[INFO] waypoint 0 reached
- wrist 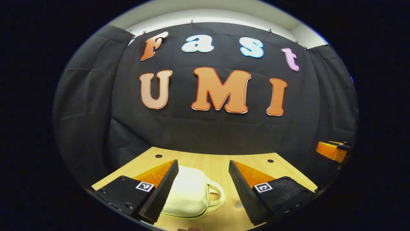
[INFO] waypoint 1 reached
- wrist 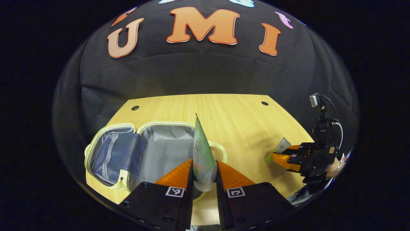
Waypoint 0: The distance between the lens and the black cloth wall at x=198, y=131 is 76.0 cm.
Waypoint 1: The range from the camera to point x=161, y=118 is 45.4 cm.
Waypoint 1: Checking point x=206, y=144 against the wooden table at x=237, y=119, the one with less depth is point x=206, y=144.
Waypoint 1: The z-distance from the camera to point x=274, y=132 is 38.8 cm.
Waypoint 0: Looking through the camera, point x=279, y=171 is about 54.2 cm away.
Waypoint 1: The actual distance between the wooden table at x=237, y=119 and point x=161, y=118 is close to 35.9 cm.
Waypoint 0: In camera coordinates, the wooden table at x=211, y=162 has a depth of 76.9 cm.
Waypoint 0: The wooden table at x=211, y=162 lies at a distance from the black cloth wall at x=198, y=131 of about 31.2 cm.
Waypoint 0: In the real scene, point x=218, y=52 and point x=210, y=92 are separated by 36.0 cm, point to point.
